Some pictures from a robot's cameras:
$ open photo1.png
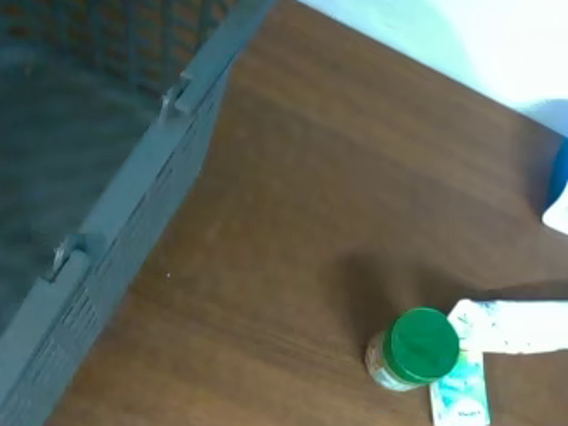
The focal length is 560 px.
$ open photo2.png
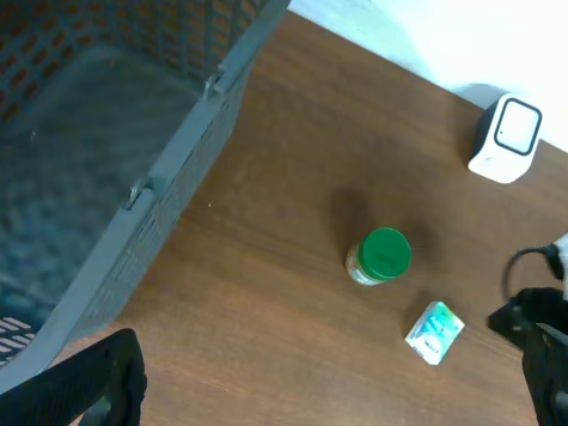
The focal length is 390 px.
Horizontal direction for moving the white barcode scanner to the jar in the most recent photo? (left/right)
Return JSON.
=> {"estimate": "left"}
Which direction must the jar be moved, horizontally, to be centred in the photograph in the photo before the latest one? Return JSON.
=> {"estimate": "left"}
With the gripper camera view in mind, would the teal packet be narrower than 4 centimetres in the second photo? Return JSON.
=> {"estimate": false}
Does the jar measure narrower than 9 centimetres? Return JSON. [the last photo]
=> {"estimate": true}
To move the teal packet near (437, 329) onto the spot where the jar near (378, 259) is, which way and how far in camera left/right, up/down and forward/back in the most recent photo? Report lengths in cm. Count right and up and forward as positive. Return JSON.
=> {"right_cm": -8.8, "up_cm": 10.6, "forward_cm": -4.9}
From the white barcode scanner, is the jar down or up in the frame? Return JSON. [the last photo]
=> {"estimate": "down"}
